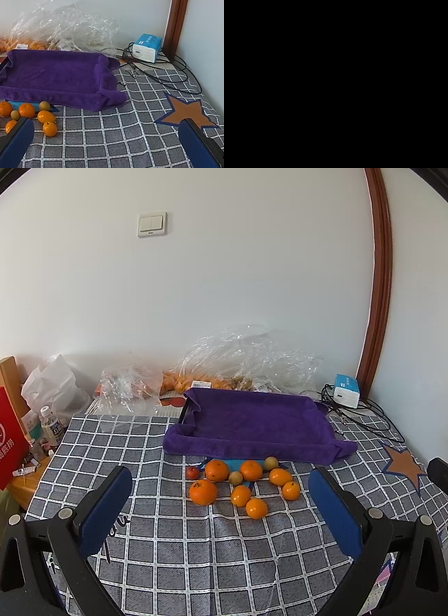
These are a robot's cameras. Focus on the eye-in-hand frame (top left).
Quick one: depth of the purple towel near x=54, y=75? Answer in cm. 49.7 centimeters
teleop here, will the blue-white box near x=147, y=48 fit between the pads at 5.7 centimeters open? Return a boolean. False
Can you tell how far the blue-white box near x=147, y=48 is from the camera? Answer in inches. 23.6 inches
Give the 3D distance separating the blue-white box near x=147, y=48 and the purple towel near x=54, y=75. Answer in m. 0.338 meters
